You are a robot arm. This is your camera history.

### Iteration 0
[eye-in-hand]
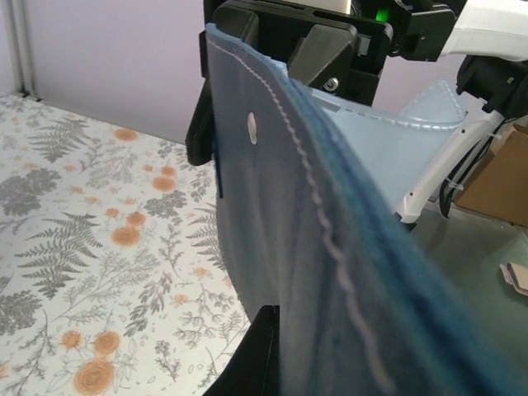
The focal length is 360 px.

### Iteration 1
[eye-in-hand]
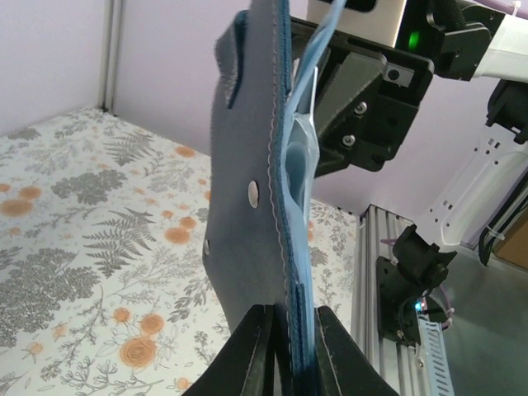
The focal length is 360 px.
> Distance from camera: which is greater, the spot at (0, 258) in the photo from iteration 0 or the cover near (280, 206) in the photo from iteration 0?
The spot at (0, 258) in the photo from iteration 0, I'd say.
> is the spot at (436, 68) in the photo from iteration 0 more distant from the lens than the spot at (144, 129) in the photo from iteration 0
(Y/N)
N.
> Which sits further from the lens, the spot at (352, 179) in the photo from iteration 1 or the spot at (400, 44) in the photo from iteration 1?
Farther: the spot at (352, 179) in the photo from iteration 1
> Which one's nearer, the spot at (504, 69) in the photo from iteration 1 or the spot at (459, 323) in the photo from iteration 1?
The spot at (504, 69) in the photo from iteration 1 is nearer.
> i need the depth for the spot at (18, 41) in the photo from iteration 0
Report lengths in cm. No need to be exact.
That's 76 centimetres.
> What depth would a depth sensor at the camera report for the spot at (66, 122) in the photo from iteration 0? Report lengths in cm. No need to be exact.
Close to 75 centimetres.
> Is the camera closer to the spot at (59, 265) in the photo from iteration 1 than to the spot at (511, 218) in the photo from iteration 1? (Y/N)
Y.
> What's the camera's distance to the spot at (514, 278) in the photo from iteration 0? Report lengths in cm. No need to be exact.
It's 71 centimetres away.
